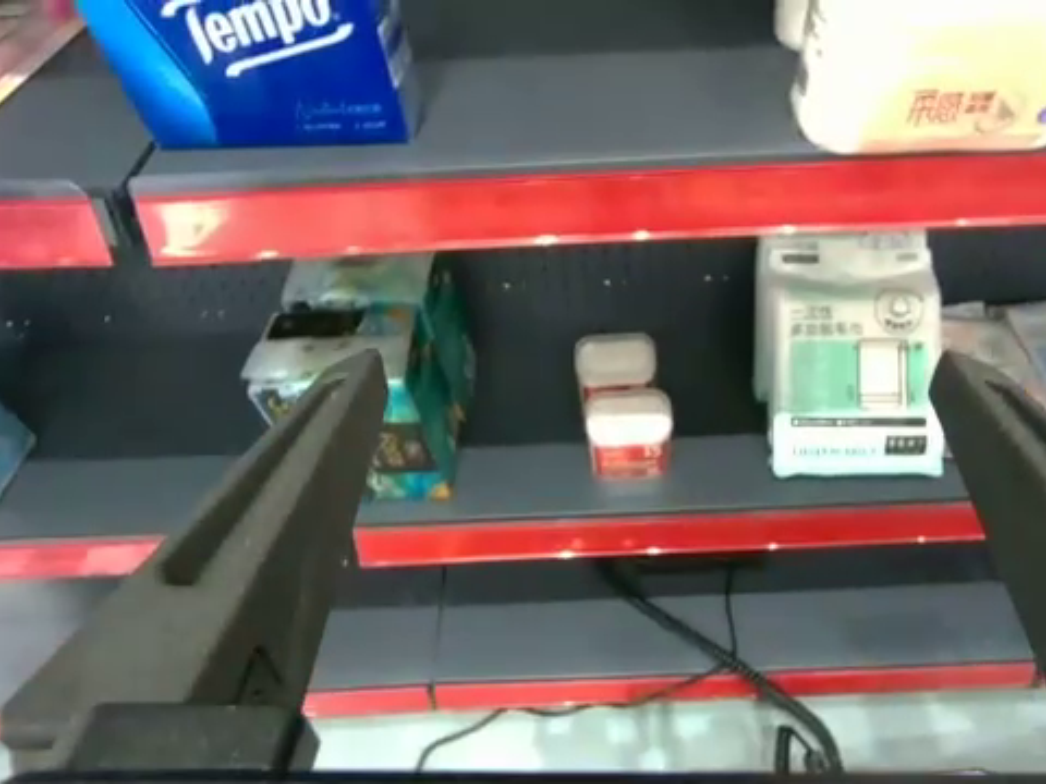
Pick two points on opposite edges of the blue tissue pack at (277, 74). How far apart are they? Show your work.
Physical size ≈ 15.9 cm
Edge pixels: (118, 74), (412, 74)
Size in pixels = 412 − 118 = 294 px
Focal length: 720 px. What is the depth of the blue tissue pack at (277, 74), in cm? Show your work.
Depth = focal length × physical size ÷ size in pixels = 720 × 15.9 ÷ 294 = 38.9 cm
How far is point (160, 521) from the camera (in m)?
0.694
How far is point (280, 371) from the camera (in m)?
0.574
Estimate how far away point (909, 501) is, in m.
0.703
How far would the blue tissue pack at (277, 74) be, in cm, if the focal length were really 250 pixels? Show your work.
Depth = focal length × physical size ÷ size in pixels = 250 × 15.9 ÷ 294 = 13.5 cm
